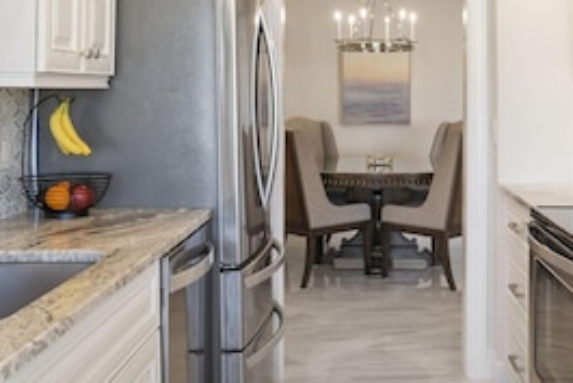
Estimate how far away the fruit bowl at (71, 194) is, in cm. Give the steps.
Edge pixels: (20, 184), (112, 180)
Actual size ≈ 29.4 cm
Apparent size = √((112 − 20)² + (184 − 180)²) = 92 px
Focal length ≈ 770 px
Distance from the camera = focal length × actual size / apparent size = 770 × 29.4 / 92 = 246.1 cm
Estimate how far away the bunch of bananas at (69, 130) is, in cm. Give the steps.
Edge pixels: (60, 98), (84, 157)
Actual size ≈ 21.2 cm
Apparent size = √((84 − 60)² + (157 − 98)²) = 64 px
Distance from the camera = focal length × actual size / apparent size = 770 × 21.2 / 64 = 255.1 cm
